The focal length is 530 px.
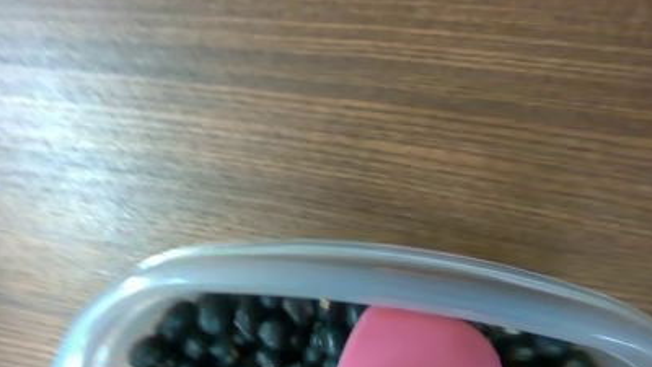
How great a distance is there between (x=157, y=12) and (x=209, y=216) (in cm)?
8.2

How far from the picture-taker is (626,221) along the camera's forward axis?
174 mm

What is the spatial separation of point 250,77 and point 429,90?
0.065m

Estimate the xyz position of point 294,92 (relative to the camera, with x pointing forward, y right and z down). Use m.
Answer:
(0.194, -0.012, -0.033)

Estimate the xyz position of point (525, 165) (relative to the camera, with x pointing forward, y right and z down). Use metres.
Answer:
(0.180, 0.066, -0.006)

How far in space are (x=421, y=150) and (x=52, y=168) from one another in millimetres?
146

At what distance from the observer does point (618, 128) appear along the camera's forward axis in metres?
0.175

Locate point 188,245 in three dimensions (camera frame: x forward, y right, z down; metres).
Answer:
(0.199, -0.053, 0.024)

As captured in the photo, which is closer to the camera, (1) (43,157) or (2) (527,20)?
(2) (527,20)

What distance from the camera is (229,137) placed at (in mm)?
197

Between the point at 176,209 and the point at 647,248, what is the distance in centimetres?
16.3

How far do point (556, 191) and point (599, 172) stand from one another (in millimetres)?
14

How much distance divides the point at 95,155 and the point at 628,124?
19.2 centimetres

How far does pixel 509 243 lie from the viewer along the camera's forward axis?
0.179m

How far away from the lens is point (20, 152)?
0.699ft

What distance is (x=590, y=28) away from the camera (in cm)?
17.8

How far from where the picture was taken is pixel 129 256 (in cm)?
20.3

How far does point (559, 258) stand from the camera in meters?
0.177

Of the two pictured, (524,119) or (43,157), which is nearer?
(524,119)

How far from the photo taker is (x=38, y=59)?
21.3 centimetres

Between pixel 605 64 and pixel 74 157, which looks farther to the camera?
pixel 74 157
